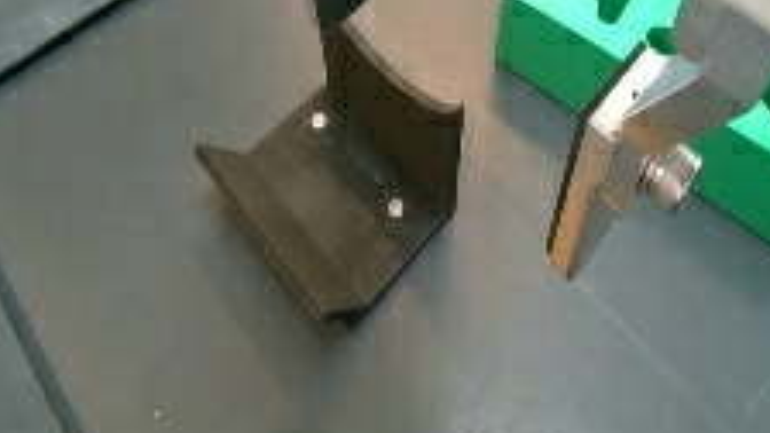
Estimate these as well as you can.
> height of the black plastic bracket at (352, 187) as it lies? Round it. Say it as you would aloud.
Six centimetres
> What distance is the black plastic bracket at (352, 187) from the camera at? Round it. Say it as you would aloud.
Thirty-four centimetres
